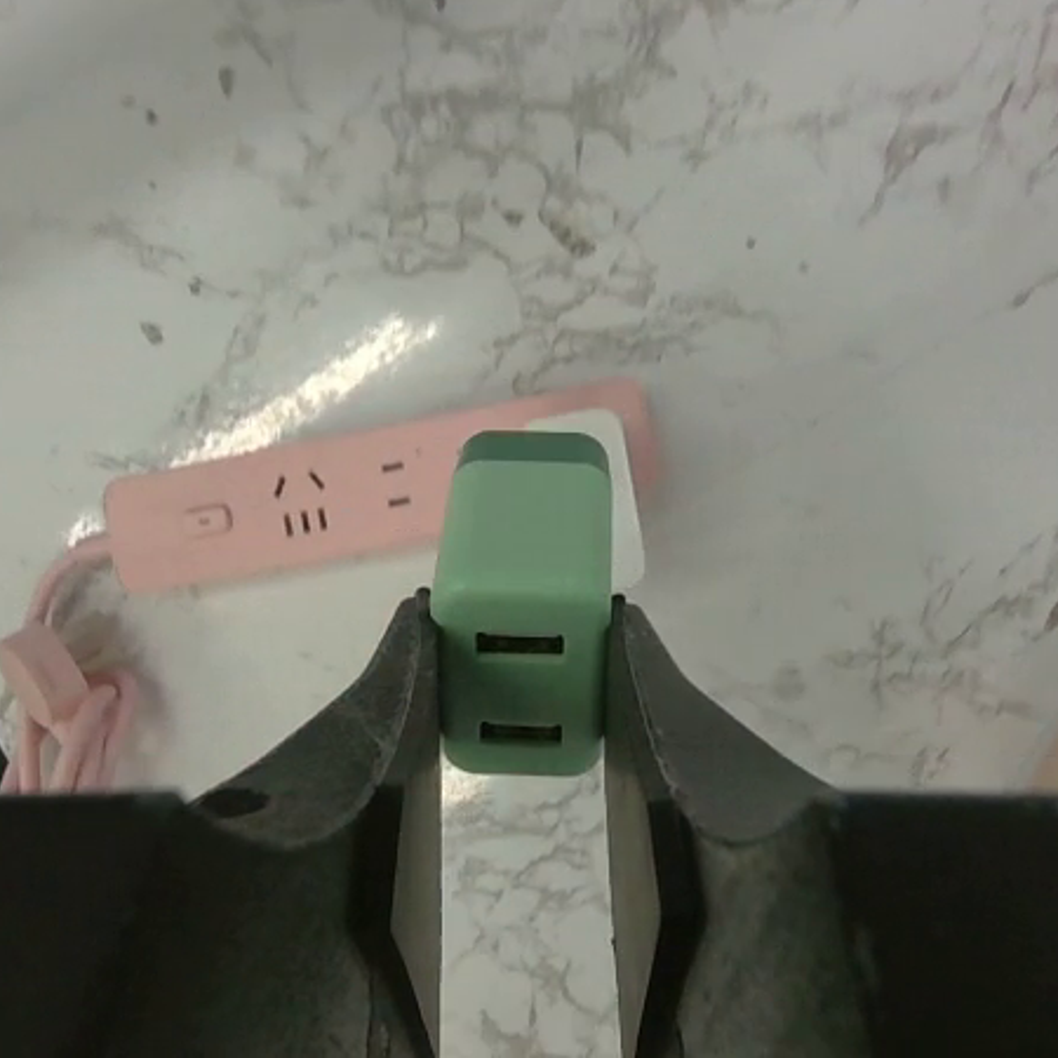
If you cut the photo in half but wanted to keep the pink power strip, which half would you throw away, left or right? Right.
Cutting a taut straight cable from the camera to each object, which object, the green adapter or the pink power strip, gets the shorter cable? The green adapter.
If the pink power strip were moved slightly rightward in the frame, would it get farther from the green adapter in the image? No.
